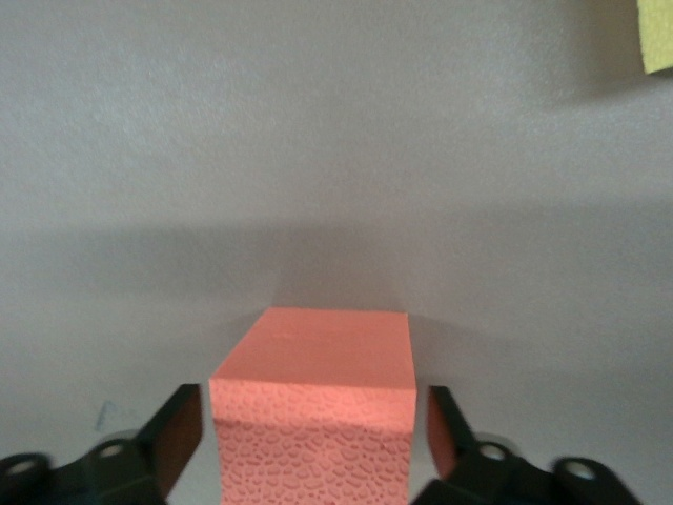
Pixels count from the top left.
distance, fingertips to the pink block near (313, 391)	56mm
